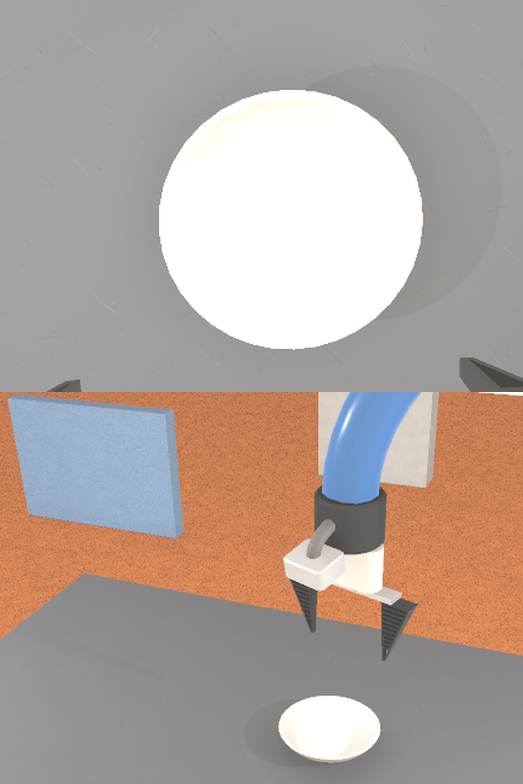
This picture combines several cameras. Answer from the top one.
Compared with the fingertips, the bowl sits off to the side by 1.2 cm to the right.
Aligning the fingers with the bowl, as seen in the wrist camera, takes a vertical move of 1.6 cm up.
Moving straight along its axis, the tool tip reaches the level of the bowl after 12.8 cm.
